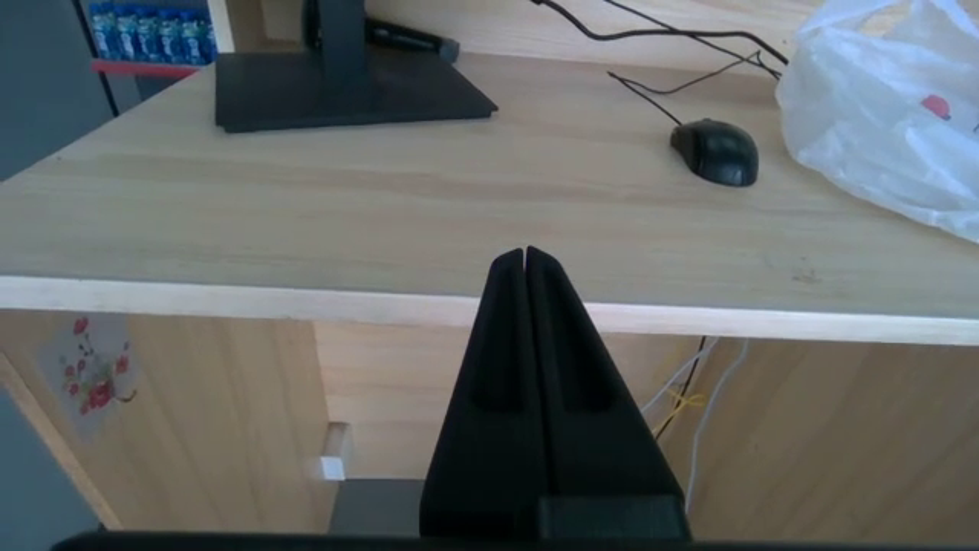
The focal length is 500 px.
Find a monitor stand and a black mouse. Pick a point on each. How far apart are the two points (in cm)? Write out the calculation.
Monitor stand: at (348, 84), depth ≈ 43.8 cm
Black mouse: at (715, 146), depth ≈ 36.8 cm
Offset across the image ≈ 30.0 cm
Depth offset = 43.8 − 36.8 = 7.0 cm
Total distance = √(offset across the image² + depth offset²) = √(30.0² + 7.0²) = 30.8 cm
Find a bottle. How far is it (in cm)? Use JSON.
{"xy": [147, 25], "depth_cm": 104.1}
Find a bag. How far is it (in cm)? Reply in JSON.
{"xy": [878, 92], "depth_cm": 35.1}
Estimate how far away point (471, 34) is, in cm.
58.9
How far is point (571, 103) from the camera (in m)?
0.484
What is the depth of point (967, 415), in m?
0.481
